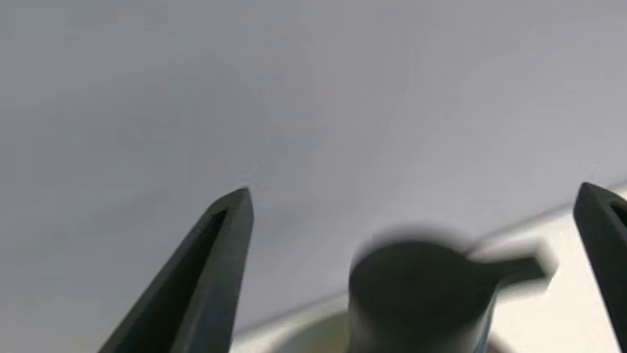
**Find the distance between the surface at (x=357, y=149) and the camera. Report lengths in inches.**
9.2 in

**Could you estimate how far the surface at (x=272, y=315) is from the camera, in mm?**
293 mm

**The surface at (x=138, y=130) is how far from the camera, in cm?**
19.0 cm

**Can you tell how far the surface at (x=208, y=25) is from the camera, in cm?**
17.4 cm

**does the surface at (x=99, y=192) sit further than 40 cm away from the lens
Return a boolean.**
false

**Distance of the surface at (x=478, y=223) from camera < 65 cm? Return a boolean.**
true

